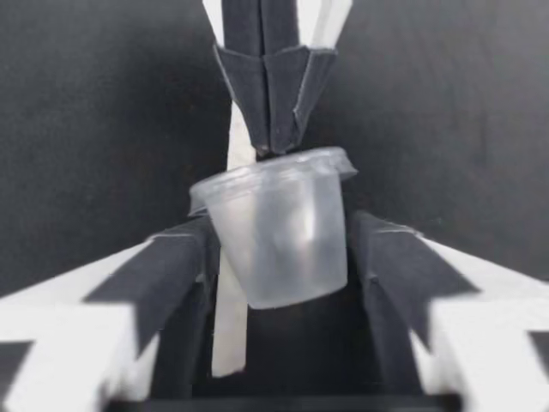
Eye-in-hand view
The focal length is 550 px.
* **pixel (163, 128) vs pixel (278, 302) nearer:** pixel (278, 302)
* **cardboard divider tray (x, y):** cardboard divider tray not visible
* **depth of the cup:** 0.123 m
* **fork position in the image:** not in frame
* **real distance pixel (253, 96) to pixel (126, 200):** 0.055 m
